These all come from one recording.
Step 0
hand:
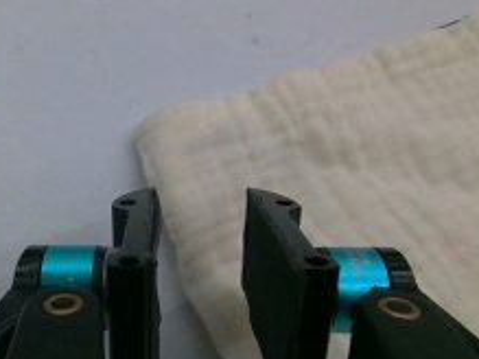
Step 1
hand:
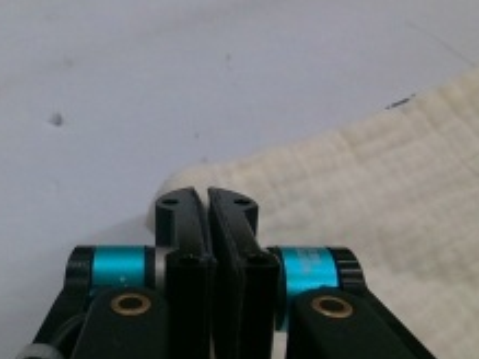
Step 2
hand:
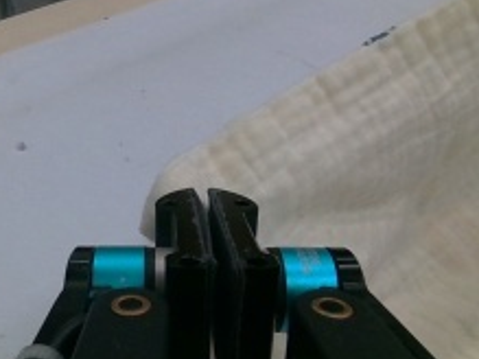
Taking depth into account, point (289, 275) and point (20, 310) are 14.0 cm apart.
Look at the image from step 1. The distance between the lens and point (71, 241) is 14.6 cm.
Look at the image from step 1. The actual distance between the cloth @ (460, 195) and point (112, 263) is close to 16.0 cm.
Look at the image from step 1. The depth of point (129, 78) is 20.1 cm.
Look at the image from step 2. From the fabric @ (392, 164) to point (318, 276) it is 13.1 cm.
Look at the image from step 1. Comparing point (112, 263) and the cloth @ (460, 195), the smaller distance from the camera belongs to point (112, 263).
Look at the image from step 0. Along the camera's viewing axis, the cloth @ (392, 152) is 15.6 cm out.
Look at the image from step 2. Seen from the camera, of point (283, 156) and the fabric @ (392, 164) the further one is the fabric @ (392, 164).
